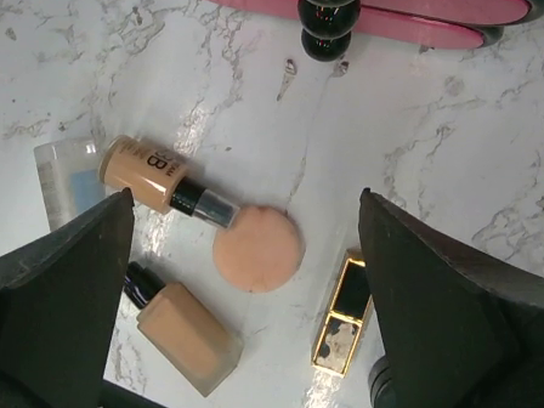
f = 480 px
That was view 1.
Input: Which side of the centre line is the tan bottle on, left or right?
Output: left
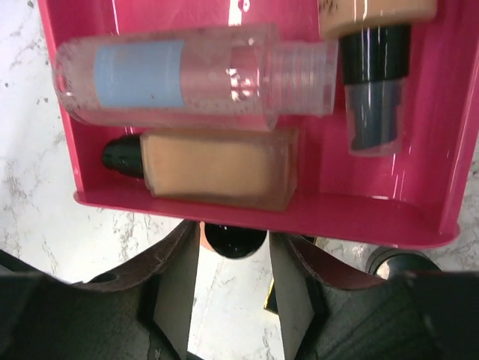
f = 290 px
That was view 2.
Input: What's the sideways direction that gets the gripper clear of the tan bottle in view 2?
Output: left
